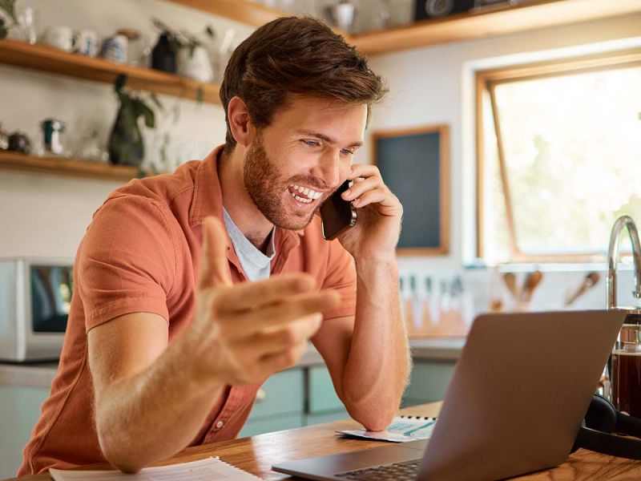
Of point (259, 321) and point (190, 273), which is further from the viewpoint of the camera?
point (190, 273)

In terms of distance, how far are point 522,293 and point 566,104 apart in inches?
42.7

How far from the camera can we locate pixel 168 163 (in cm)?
351

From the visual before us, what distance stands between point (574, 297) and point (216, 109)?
202 centimetres

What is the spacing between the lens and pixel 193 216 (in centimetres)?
151

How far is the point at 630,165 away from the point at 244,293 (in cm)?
370

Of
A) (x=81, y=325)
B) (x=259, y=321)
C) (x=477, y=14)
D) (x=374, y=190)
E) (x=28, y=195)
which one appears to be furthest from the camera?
(x=477, y=14)

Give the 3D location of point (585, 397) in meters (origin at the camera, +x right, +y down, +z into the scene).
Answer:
(0.40, 0.24, 1.18)

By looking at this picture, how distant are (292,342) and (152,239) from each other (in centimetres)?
65

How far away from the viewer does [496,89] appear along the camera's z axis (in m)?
4.43

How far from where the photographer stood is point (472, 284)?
14.0 ft

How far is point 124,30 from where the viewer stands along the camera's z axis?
339 centimetres

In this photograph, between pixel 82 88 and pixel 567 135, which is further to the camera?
pixel 567 135

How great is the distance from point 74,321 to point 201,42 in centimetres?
252

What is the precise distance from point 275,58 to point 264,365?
0.92 meters

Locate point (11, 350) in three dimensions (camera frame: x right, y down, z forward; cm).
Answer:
(-105, 37, 267)

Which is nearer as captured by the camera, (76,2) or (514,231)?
(76,2)

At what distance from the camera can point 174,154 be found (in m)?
3.53

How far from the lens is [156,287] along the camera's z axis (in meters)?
1.30

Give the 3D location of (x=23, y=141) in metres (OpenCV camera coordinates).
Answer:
(-1.12, -0.37, 2.96)

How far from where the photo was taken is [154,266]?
1328 mm

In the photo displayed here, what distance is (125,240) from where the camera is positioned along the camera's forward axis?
1.30 metres

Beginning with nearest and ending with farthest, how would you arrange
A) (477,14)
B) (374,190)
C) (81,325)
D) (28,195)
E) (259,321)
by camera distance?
(259,321) → (81,325) → (374,190) → (28,195) → (477,14)
